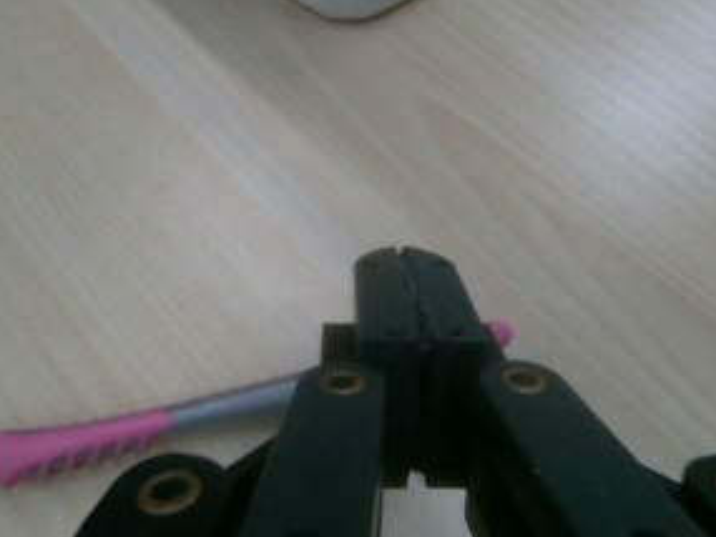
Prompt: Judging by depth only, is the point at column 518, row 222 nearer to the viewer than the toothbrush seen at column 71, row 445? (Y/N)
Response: N.

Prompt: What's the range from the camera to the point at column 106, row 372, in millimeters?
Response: The camera sees the point at column 106, row 372 at a depth of 131 millimeters.

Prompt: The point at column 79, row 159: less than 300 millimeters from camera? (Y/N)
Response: Y.

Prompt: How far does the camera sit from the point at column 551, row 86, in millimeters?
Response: The range from the camera to the point at column 551, row 86 is 188 millimeters.

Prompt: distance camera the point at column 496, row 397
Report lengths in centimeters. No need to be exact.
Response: Measured from the camera, the point at column 496, row 397 is 7 centimeters away.

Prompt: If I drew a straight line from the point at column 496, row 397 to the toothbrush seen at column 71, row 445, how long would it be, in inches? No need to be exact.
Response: The real-world distance between the point at column 496, row 397 and the toothbrush seen at column 71, row 445 is approximately 4 inches.

